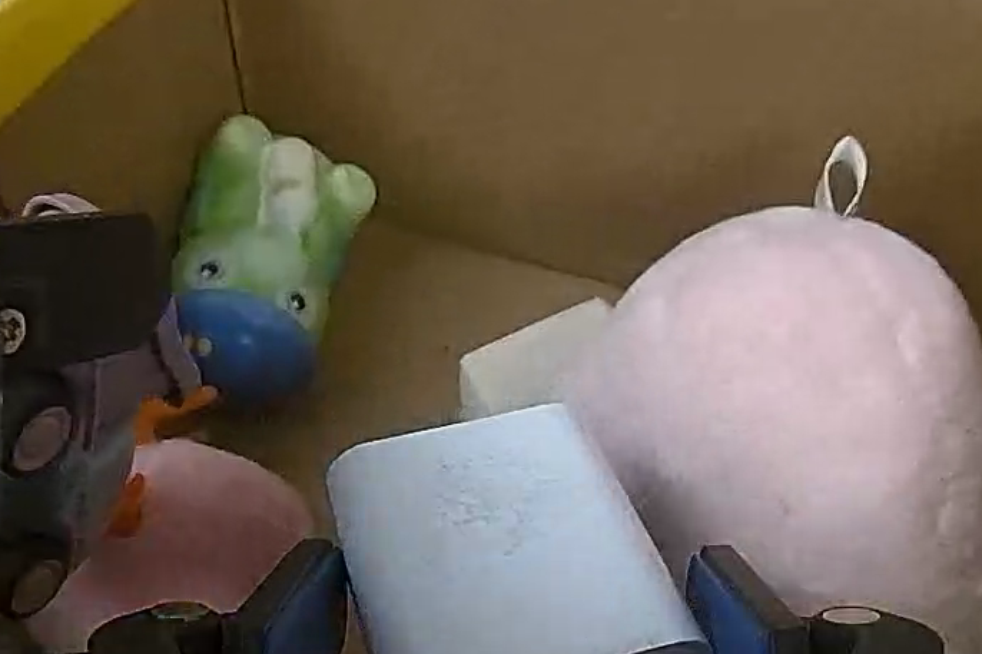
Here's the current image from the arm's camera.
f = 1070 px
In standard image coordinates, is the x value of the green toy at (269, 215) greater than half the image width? No
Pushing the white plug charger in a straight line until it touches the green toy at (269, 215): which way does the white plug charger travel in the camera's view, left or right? Left
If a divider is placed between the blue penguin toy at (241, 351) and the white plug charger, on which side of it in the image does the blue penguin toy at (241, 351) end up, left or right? Left
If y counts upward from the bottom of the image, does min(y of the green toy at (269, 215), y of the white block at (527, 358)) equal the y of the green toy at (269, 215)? No
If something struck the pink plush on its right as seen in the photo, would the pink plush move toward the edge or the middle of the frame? The middle
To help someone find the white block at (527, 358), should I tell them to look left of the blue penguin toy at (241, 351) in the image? No
